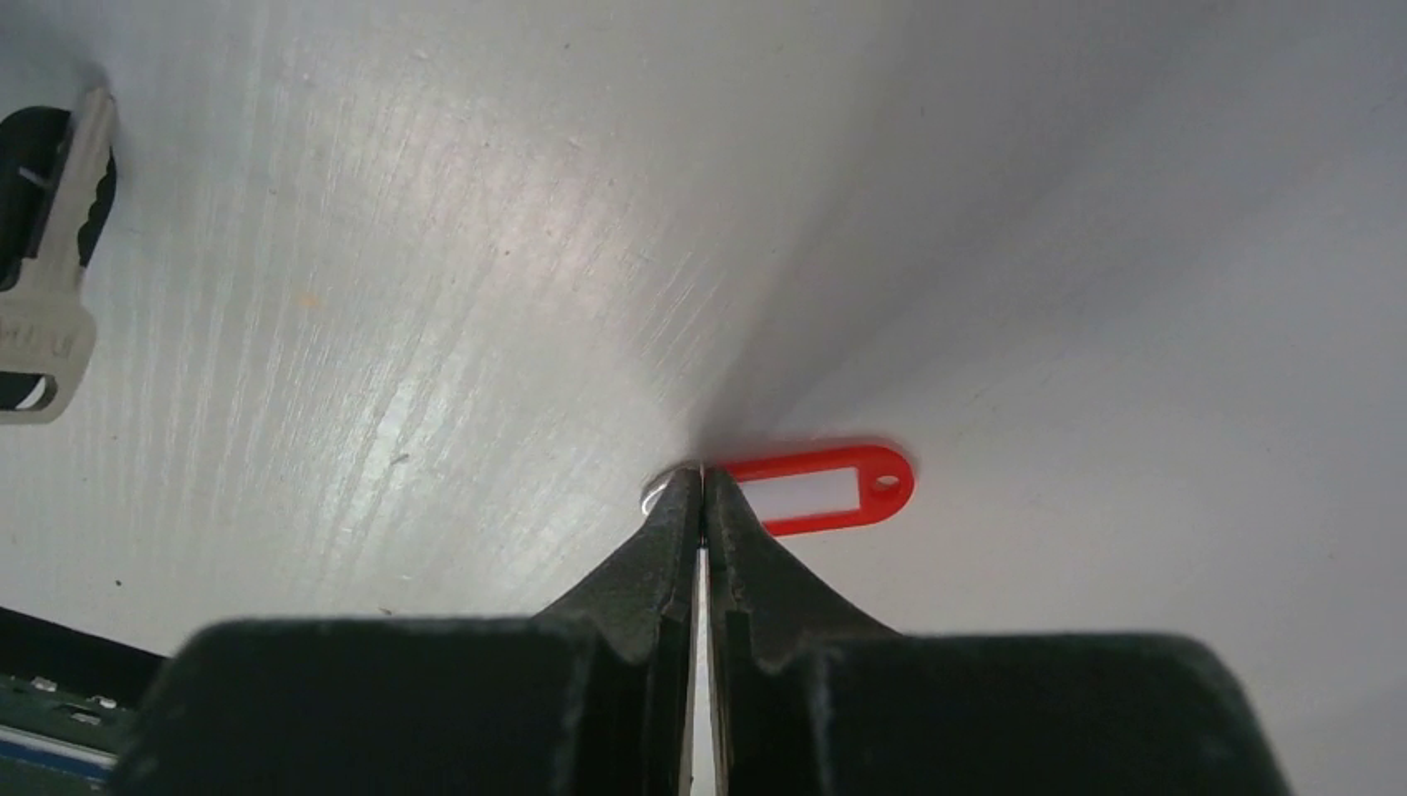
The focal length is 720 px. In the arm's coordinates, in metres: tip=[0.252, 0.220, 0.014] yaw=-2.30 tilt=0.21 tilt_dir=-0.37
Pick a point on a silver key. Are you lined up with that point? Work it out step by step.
Silver key: pixel (45, 322)
Where the gripper would land: (702, 466)
Gap right in the image ≈ -0.099 m
Gap up in the image ≈ 0.049 m
Image right, in the arm's axes = (cos(yaw), sin(yaw)) = (cos(-2.30), sin(-2.30)) = (-0.666, -0.746)
Image up, in the arm's axes = (-sin(yaw), cos(yaw)) = (0.746, -0.666)
Move = gap right × image right + gap up × image up = -0.099 × (-0.666, -0.746) + 0.049 × (0.746, -0.666) = (0.102, 0.041) m
New position = tip + move = (0.252, 0.220) + (0.102, 0.041) = (0.354, 0.261) m
Length of the move = √(0.102² + 0.041²) = 0.110 m
Lined up (within 0.02 m)? 0.110 ≥ 0.02, so no
